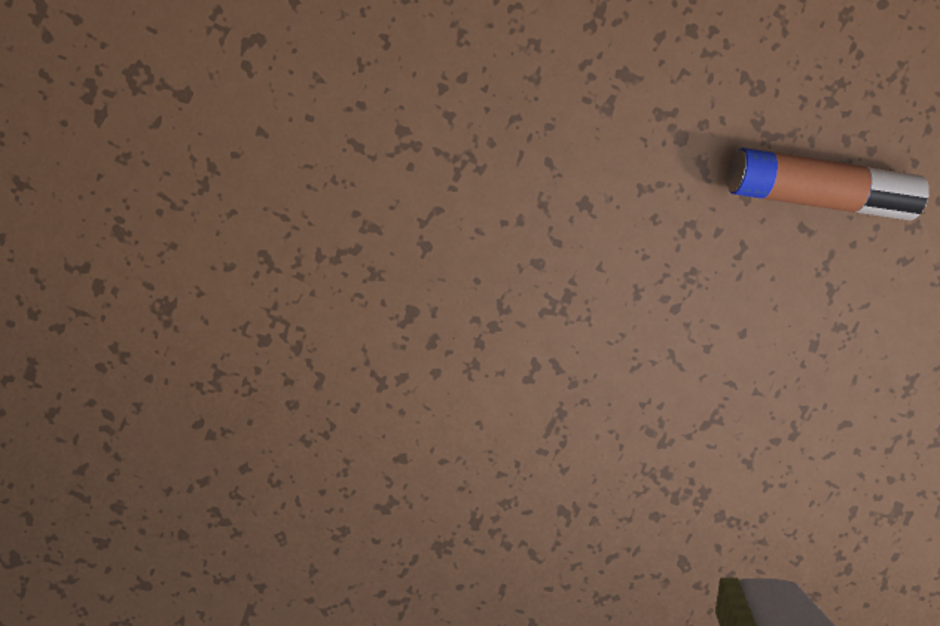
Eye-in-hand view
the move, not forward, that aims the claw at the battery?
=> Right by 0.09 m, then up by 0.01 m.
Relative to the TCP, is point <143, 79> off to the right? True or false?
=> False.
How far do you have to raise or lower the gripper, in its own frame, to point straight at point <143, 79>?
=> Up by 0.04 m.
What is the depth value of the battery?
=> 0.20 m.
